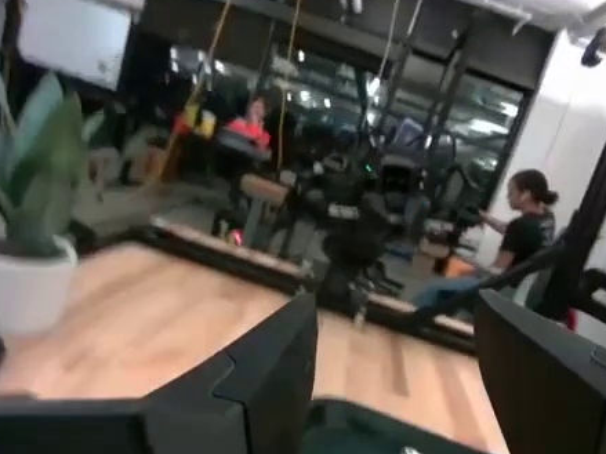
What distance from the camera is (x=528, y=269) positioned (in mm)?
739

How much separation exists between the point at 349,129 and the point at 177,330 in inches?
177.46

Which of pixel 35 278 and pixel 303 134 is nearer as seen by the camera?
pixel 35 278

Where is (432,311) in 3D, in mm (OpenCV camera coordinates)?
(239, 154, 797)

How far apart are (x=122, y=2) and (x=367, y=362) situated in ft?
15.87

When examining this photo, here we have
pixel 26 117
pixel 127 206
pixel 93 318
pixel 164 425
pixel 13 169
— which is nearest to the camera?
pixel 164 425

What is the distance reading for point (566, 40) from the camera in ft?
15.00

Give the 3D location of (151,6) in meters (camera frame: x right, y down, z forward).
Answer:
(-1.483, -2.183, 4.612)

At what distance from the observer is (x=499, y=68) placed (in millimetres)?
4848

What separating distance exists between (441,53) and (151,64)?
9.901 ft

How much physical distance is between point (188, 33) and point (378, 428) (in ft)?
16.00

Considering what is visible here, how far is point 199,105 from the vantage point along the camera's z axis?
15.284 feet

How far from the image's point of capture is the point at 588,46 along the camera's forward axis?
4490mm

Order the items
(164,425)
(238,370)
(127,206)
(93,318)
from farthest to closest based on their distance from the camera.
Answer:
(127,206) → (93,318) → (238,370) → (164,425)

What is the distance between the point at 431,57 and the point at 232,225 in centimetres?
319.2

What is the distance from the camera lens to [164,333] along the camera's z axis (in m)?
0.54

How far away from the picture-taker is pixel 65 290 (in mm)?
484

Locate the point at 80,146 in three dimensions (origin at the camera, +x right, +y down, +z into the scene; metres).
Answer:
(-0.198, -0.072, 0.424)

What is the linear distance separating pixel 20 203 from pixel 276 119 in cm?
450.9

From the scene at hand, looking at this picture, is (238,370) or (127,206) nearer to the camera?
(238,370)

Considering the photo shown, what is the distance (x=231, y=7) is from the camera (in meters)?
4.64

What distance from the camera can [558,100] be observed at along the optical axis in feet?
15.20

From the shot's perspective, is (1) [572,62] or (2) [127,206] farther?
(1) [572,62]
